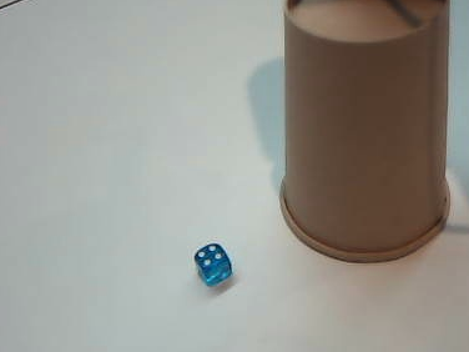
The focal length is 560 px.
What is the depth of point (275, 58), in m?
0.325
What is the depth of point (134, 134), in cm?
29.2
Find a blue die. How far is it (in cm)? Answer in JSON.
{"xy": [212, 261], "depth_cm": 21.8}
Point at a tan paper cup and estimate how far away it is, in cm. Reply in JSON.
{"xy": [364, 199], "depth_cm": 20.7}
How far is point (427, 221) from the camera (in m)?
0.228
